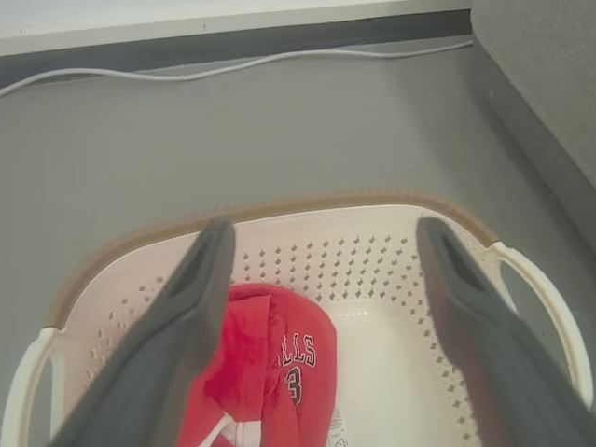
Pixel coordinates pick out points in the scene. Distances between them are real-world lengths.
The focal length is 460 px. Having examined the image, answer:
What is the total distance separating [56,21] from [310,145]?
0.334m

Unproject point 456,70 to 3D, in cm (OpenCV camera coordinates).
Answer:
(23.6, -22.7, 64.6)

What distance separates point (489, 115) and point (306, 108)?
25.0cm

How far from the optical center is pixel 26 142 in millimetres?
545

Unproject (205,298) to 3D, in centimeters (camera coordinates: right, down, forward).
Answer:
(-1.7, 1.4, 8.8)

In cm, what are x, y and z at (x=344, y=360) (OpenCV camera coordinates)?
(4.3, 12.2, 41.2)

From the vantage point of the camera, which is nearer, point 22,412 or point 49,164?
point 22,412

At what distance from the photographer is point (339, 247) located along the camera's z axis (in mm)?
367

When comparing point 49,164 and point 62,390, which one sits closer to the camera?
point 62,390

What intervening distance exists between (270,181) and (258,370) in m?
0.243

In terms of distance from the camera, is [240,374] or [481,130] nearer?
[240,374]

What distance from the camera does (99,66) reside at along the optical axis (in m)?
0.592

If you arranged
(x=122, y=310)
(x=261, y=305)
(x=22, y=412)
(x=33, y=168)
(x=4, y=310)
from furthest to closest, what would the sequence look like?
(x=33, y=168) → (x=4, y=310) → (x=261, y=305) → (x=122, y=310) → (x=22, y=412)

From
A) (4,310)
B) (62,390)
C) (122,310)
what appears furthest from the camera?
(4,310)

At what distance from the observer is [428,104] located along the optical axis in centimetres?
60.6

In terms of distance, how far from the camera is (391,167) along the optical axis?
543 mm

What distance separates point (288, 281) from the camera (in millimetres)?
391

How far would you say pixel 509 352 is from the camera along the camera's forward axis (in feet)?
0.226

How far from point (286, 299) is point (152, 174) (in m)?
0.238

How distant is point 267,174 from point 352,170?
0.100 m

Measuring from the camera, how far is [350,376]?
0.405 metres

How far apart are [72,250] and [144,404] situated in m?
0.453

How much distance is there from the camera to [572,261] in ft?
1.572
